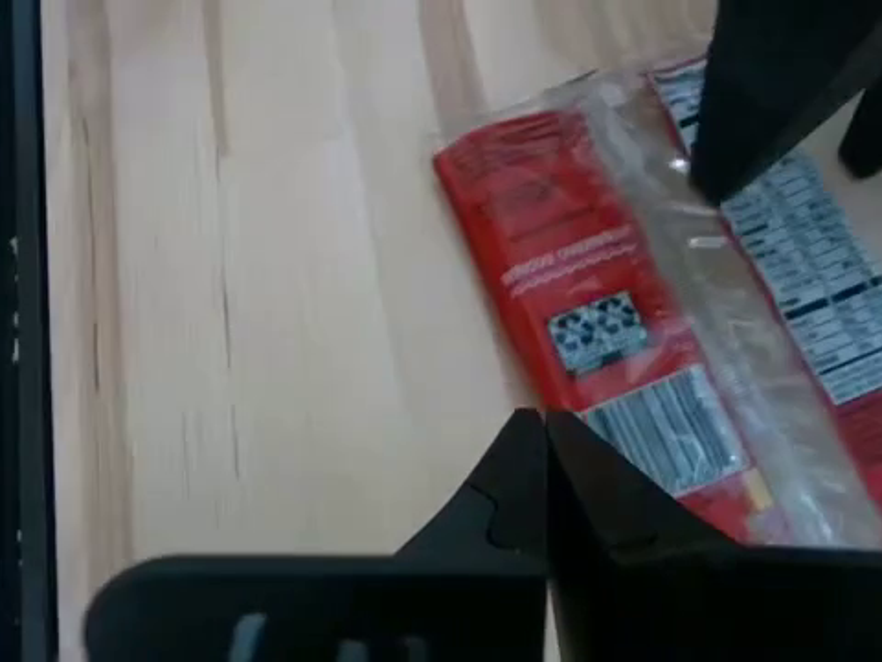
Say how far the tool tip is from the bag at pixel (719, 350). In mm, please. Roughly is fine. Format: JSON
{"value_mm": 83}
